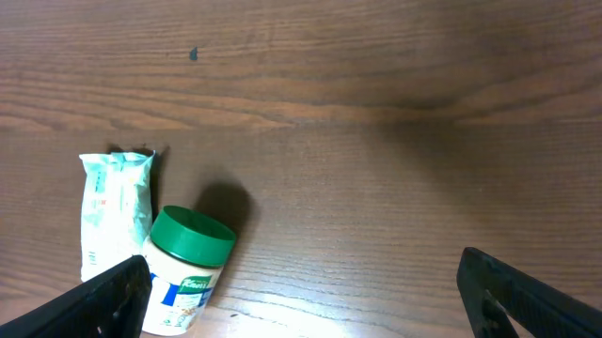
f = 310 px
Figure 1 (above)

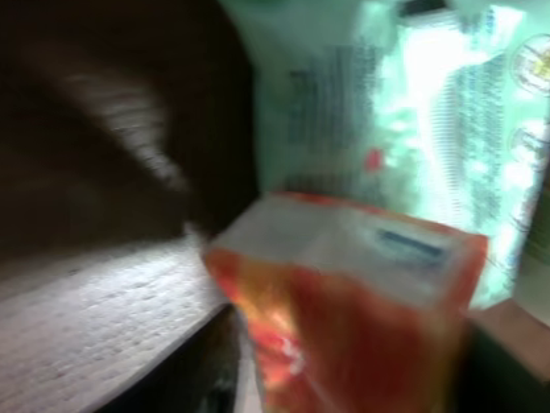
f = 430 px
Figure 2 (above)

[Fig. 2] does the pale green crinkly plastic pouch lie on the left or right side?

right

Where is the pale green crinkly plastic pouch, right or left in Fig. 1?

left

